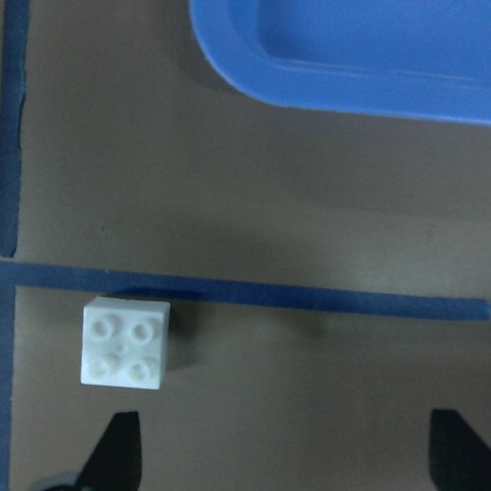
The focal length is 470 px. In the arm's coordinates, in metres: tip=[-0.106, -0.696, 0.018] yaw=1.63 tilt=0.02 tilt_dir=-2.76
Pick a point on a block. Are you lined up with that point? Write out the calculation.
Block: at (123, 331)
Spot straight below the gripper: (280, 377)
Gap right in the image ≈ -0.061 m
Gap up in the image ≈ 0.025 m
Image right, in the arm's axes = (cos(yaw), sin(yaw)) = (cos(1.63), sin(1.63)) = (-0.059, 0.998)
Image up, in the arm's axes = (-sin(yaw), cos(yaw)) = (-0.998, -0.059)
Move = gap right × image right + gap up × image up = -0.061 × (-0.059, 0.998) + 0.025 × (-0.998, -0.059) = (-0.021, -0.062) m
Target = tip + move = (-0.106, -0.696) + (-0.021, -0.062) = (-0.127, -0.758) m
Length of the move = √((-0.021)² + (-0.062)²) = 0.065 m
Lined up (within 0.02 m)? 0.065 ≥ 0.02, so no
